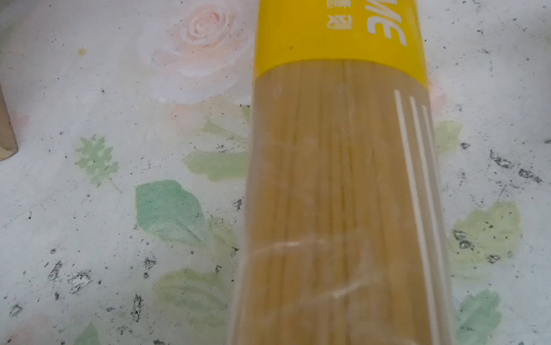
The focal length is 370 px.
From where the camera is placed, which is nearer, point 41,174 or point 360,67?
point 360,67

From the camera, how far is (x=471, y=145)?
207 millimetres

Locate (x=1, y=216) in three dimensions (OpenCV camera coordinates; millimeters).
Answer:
(-155, 24, 250)

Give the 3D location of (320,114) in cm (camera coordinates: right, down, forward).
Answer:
(1.2, -1.4, 9.4)

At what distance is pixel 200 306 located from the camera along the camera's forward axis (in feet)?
0.678

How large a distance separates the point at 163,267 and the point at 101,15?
7.38 inches

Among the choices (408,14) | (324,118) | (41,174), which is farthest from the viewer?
(41,174)

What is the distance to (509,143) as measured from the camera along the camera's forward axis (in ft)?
0.666

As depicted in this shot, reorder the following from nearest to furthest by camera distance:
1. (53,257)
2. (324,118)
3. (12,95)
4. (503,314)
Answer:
(324,118) < (503,314) < (53,257) < (12,95)

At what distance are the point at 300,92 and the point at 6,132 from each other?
237mm

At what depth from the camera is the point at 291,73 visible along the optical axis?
10.6cm

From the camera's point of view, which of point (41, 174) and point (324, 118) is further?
point (41, 174)

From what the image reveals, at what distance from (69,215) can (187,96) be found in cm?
9.3

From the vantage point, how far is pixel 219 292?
0.679 feet

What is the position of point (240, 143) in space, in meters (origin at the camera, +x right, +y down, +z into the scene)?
(-0.020, -0.017, 0.237)

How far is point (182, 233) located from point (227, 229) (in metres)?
0.025

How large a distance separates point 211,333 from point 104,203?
3.83 inches

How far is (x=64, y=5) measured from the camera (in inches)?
12.17

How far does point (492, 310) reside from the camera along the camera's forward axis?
17.5 cm

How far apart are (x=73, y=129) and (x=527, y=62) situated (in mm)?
298

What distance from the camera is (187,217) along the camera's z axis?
0.743 ft

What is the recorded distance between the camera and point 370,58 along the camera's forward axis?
10.7 centimetres

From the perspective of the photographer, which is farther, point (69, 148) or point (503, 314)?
point (69, 148)
